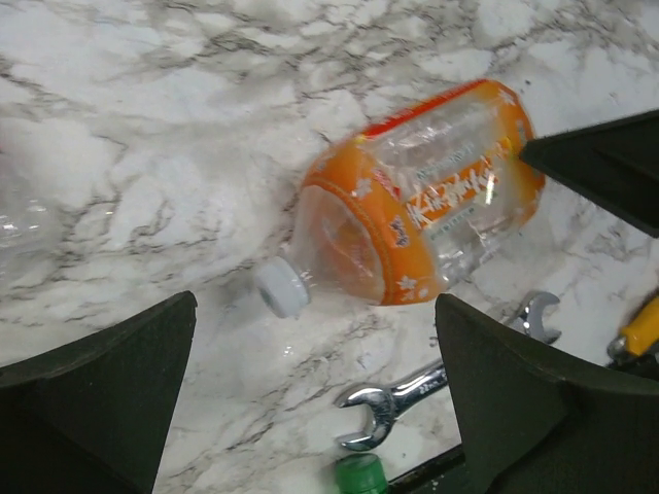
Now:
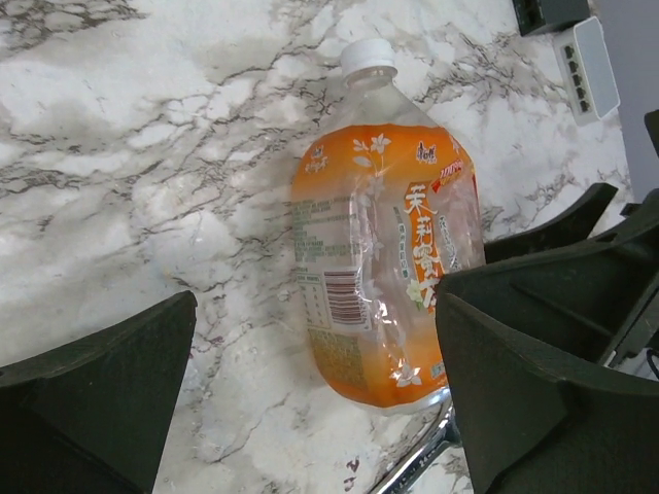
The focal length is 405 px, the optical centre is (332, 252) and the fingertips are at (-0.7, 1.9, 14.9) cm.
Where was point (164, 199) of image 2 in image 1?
[319, 75]
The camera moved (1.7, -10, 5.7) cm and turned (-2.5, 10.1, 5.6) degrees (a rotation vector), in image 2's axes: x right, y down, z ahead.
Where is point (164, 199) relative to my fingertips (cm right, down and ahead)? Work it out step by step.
In image 1: (319, 75)
Lens distortion: small
With the camera's turn undone = (319, 75) rotated by (2.5, -10.1, -5.6) degrees = (226, 54)
Disparity in y = 54 - 199 = -145 px
Pixels from centre = 54 - 252 = -198 px
Depth = (focal length * move down - pixels from centre * move ahead) / disparity = (405 * (-10) - (-198) * 5.7) / (-145) = (-4050 - (-1128.6)) / (-145) = -2921.4 / (-145) = 20.1 cm
Right of the camera = (x - centre x) * depth / focal length = (164 - 332) * 20.1 / 405 = -8.3 cm
Down from the camera = (y - centre y) * depth / focal length = (199 - 252) * 20.1 / 405 = -2.6 cm
Offset = (right, down, depth) - fingertips = (-8.3, -2.6, 20.1) - (-0.7, 1.9, 14.9) = (-7.6, -4.5, 5.2) cm
Would closing now pinch that exact spot? no
